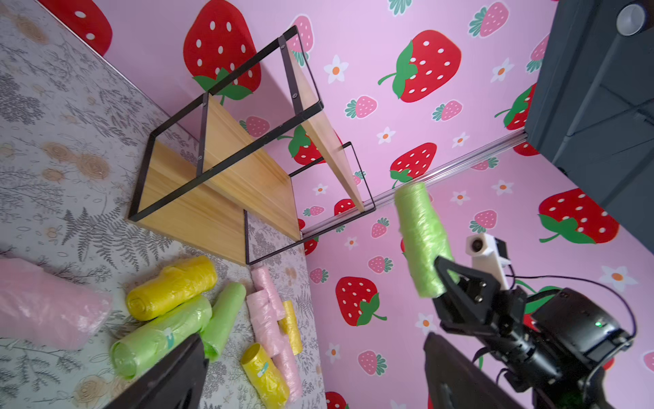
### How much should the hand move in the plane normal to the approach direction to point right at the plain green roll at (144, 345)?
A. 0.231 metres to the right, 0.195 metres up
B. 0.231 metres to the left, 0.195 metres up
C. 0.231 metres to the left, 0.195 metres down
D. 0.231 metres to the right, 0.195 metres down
C.

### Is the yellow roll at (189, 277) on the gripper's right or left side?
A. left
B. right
A.

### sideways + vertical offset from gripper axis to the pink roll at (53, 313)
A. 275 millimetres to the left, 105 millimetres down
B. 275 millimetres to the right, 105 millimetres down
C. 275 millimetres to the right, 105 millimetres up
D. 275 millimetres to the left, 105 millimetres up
A.

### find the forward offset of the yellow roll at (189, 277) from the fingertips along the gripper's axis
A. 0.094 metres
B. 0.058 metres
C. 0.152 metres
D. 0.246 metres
D.

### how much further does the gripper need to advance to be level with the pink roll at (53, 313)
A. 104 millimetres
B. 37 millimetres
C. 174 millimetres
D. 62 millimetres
A.

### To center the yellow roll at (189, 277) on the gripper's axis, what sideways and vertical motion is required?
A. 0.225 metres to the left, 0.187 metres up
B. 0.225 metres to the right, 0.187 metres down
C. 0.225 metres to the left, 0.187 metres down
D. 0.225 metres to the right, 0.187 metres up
C.

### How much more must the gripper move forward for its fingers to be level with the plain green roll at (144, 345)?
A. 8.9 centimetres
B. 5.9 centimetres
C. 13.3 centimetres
C.

